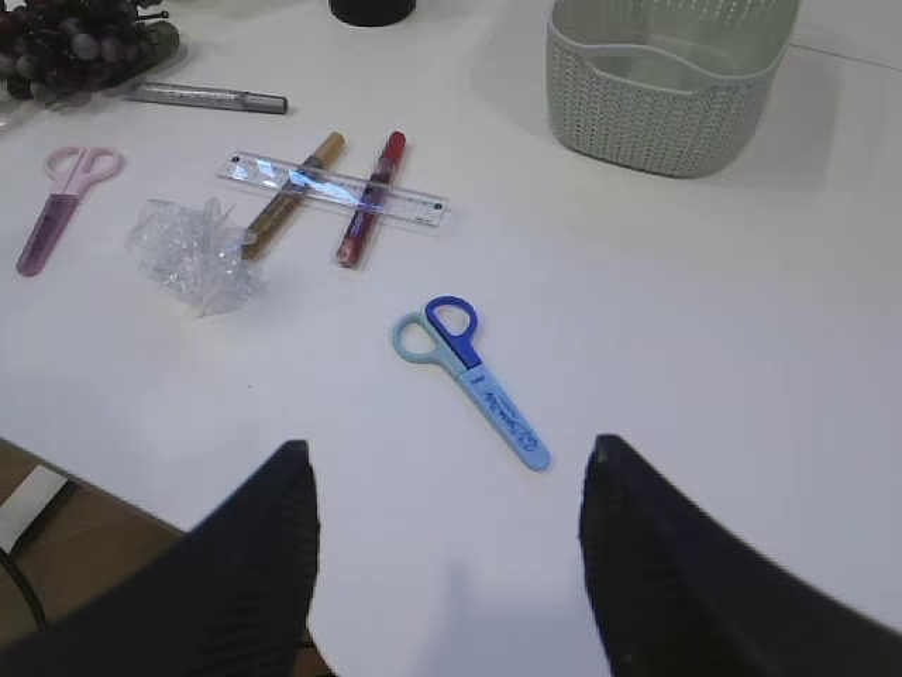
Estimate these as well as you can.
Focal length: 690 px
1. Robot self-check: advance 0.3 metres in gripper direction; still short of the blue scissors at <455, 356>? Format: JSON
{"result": false}
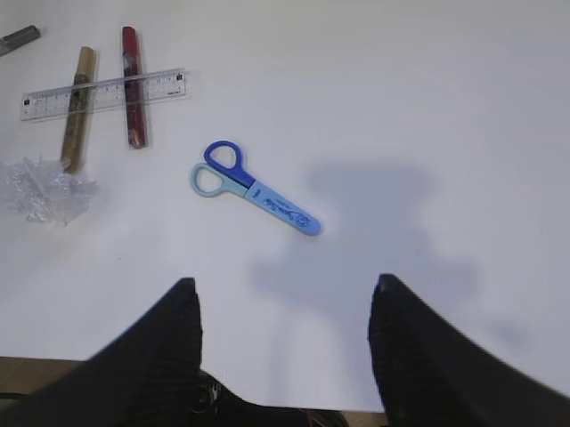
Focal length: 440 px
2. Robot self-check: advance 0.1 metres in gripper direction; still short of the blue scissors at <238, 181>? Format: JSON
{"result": true}
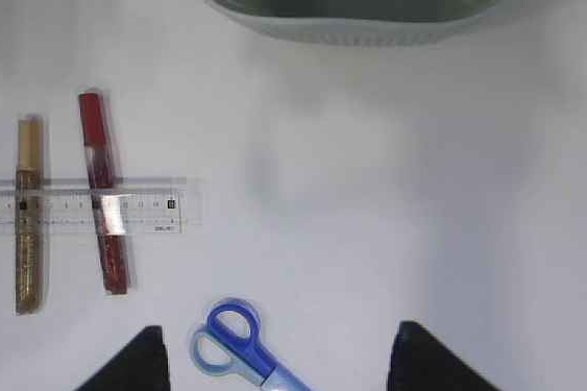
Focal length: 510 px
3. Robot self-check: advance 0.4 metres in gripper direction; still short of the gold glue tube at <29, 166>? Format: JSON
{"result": false}
